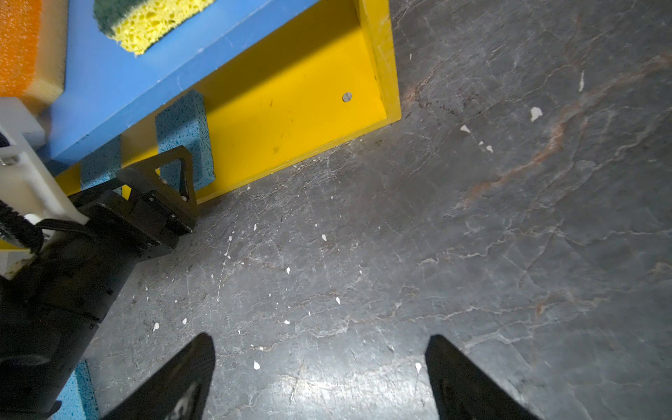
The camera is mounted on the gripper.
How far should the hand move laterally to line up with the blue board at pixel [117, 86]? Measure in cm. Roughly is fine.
Left: 13 cm

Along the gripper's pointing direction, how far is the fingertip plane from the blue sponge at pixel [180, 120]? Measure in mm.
250 mm

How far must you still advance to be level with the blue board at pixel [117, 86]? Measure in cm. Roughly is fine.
10 cm

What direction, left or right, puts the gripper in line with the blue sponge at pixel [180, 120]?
Left

